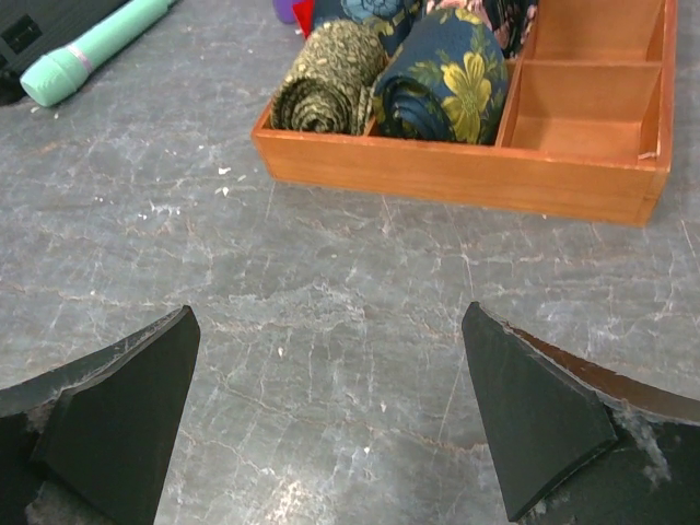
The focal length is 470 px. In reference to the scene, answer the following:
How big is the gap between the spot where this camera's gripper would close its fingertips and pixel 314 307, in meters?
0.154

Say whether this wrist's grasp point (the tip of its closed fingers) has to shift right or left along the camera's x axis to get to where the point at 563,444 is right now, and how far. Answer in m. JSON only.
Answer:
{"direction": "right", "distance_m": 0.046}

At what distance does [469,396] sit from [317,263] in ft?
0.431

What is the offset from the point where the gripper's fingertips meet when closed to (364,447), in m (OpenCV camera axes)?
(0.014, 0.080, 0.098)

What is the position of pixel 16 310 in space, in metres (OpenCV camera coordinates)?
(-0.262, 0.038, 0.361)

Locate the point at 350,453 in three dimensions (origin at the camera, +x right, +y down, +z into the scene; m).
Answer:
(0.000, 0.100, 0.247)

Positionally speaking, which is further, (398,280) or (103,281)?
(103,281)

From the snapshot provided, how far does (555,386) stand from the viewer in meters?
0.090

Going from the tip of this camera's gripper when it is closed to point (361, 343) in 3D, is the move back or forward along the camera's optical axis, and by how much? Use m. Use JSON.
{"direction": "forward", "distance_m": 0.132}

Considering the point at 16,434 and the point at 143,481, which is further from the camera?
the point at 143,481

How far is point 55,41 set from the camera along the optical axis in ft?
1.865

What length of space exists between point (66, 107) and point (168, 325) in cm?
52.3

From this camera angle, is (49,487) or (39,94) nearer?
(49,487)

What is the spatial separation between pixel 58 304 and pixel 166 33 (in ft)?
1.248

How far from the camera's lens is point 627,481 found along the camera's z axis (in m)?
0.069

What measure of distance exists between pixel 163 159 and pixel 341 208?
192 millimetres

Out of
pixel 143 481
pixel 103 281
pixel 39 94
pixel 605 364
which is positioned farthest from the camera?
pixel 39 94

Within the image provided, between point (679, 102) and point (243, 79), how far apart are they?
37.1 centimetres

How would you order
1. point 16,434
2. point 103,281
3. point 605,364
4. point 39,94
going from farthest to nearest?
point 39,94
point 103,281
point 605,364
point 16,434

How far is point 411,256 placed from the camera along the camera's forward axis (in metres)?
0.309

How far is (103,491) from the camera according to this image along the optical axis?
3.45 inches

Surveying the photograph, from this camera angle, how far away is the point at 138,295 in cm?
34.0

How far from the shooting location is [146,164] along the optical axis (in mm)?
428

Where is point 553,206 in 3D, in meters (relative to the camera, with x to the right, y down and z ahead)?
(0.126, -0.035, 0.295)

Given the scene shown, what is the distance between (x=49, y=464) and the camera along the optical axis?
7.1 cm

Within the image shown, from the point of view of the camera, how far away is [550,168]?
27.2 cm

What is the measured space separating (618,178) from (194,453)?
281 mm
